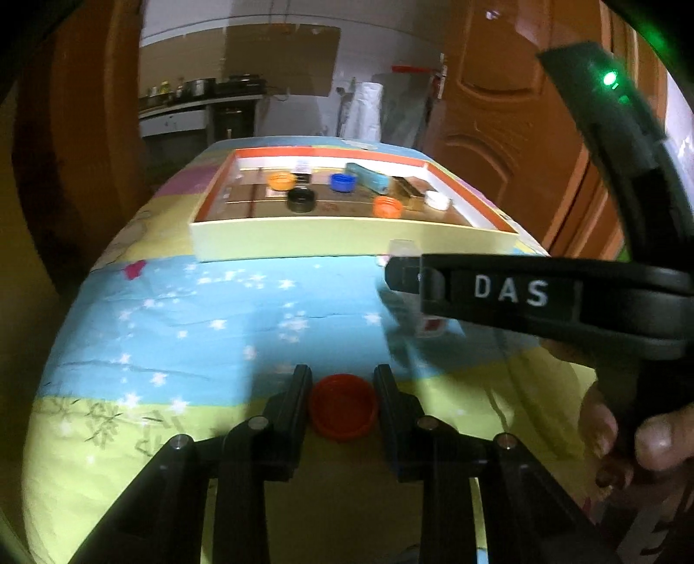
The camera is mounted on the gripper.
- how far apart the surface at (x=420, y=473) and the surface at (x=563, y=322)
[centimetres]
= 5.5
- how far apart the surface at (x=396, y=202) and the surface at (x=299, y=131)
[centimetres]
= 201.4
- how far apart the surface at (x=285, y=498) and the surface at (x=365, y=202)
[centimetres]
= 26.7
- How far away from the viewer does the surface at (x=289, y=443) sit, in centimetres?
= 7.0
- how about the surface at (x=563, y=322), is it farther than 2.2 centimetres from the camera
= yes
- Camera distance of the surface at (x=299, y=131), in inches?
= 69.9
